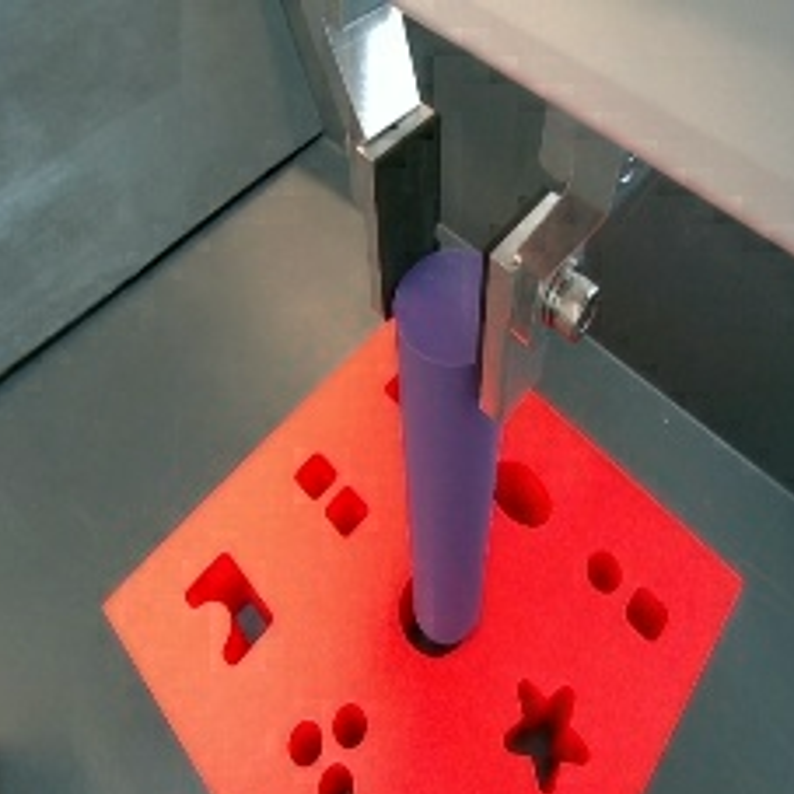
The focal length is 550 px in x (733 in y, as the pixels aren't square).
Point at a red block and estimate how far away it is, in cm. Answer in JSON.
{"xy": [271, 631], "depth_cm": 26.5}
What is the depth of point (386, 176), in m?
0.133
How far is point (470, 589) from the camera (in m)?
0.220
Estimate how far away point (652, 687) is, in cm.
25.6
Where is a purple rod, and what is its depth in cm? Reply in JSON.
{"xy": [449, 445], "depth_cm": 15.7}
